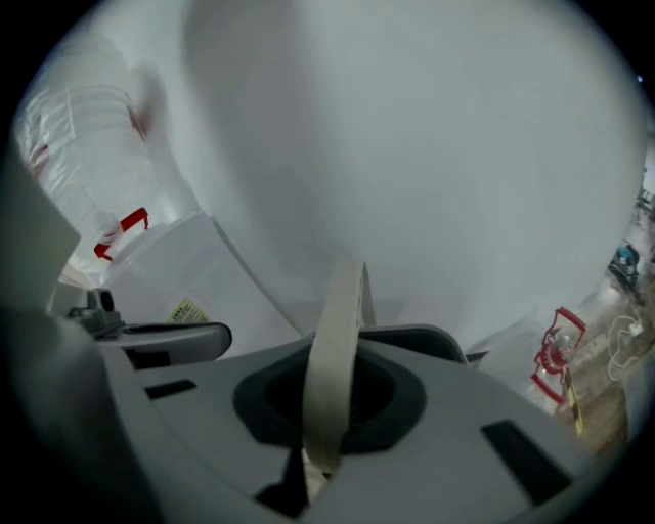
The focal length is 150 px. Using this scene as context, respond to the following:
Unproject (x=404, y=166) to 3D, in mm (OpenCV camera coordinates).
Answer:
(81, -105, 146)

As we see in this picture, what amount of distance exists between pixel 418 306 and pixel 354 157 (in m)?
0.294

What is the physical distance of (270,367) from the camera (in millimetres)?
60

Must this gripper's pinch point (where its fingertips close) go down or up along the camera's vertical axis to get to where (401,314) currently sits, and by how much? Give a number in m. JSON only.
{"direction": "down", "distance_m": 0.067}

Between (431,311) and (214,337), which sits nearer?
(214,337)

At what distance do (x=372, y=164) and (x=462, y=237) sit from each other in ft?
0.529

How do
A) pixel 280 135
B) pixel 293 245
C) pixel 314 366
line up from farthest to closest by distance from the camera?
pixel 293 245
pixel 280 135
pixel 314 366

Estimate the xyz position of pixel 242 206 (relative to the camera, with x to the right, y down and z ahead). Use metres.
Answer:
(-0.145, -0.089, 0.221)

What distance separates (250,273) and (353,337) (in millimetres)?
313

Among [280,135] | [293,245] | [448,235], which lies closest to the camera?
[280,135]

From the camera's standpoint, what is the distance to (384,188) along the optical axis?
0.552ft

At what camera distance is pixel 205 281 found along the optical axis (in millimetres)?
223

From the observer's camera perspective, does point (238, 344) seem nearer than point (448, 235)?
No

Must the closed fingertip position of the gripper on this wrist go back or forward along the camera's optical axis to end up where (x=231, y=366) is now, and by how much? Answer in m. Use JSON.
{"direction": "back", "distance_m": 0.053}

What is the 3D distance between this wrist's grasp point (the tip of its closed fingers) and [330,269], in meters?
0.169

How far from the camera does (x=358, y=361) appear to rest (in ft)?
0.260

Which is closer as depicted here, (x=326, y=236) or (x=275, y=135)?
(x=275, y=135)

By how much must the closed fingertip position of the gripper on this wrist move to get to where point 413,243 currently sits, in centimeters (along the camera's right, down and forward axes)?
(12.4, -7.9, 9.8)

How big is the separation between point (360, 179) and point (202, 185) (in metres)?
0.267

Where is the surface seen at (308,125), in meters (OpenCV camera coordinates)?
(-0.026, -0.150, 0.137)

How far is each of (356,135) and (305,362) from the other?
204mm

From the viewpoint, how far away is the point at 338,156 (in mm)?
154

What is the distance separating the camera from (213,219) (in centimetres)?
24.9

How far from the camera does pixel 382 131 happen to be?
12.8 cm

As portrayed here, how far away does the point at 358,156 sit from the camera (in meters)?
0.150

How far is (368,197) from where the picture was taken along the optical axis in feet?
0.586

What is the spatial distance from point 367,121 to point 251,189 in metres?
0.177
